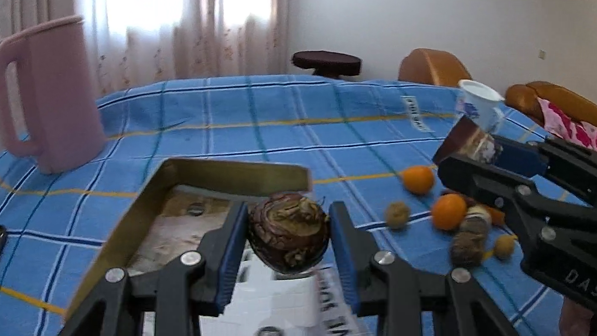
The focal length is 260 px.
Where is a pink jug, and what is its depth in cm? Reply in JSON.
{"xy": [64, 125], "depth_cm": 26.6}
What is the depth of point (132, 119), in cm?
39.9
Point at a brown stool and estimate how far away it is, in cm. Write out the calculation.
Position in the image: (327, 63)
Opposite edges: (291, 59), (360, 69)
Span in pixels = √((360 − 291)² + (69 − 59)²) = 70 px
Actual span ≈ 58.5 cm
Depth = focal length × actual span ÷ span in pixels = 260 × 58.5 ÷ 70 = 217.3 cm
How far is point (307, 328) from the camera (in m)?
0.14
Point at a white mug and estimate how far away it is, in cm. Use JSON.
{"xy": [479, 102], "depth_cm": 39.8}
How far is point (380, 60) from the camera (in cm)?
238.9
